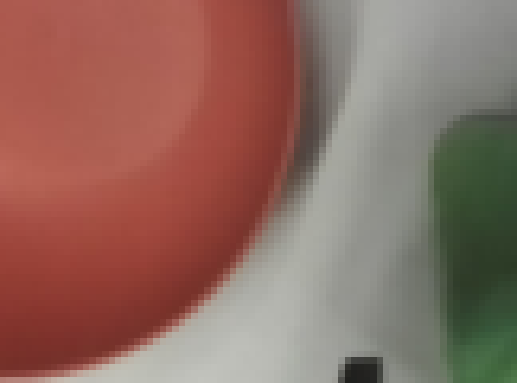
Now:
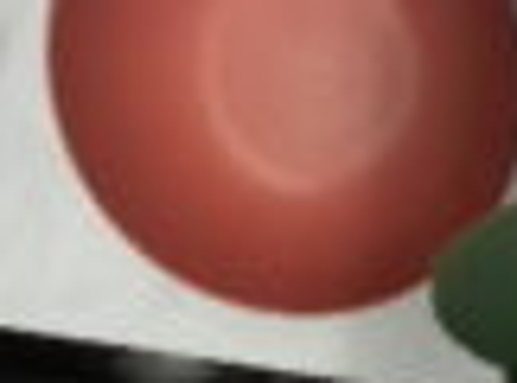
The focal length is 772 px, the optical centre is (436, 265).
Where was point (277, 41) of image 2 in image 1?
out of view
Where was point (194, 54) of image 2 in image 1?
out of view
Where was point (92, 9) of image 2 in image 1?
out of view
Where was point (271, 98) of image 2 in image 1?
out of view
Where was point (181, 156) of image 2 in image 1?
out of view
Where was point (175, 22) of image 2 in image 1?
out of view
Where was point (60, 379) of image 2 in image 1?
out of view
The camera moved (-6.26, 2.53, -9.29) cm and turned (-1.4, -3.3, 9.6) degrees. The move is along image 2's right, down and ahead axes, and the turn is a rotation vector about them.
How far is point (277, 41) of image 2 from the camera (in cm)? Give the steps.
In image 1: out of view, so can't triangulate
Estimated depth ≈ 33.1 cm
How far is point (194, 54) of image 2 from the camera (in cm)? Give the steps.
In image 1: out of view, so can't triangulate
Estimated depth ≈ 32.9 cm
